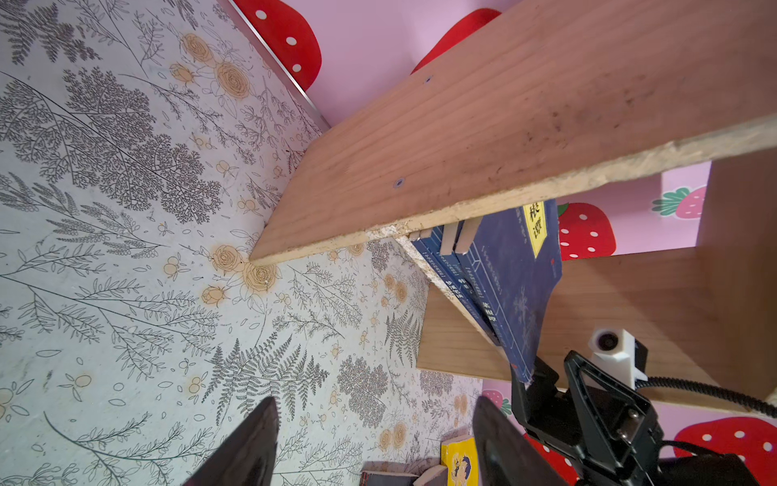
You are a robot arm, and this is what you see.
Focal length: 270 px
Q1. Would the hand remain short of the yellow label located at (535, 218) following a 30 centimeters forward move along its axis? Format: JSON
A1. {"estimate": false}

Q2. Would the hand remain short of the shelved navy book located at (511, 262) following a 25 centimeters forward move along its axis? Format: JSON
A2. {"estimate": false}

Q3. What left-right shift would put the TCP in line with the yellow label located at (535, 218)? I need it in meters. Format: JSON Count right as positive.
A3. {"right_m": 0.156}

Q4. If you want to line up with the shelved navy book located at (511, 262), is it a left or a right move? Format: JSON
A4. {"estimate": "right"}

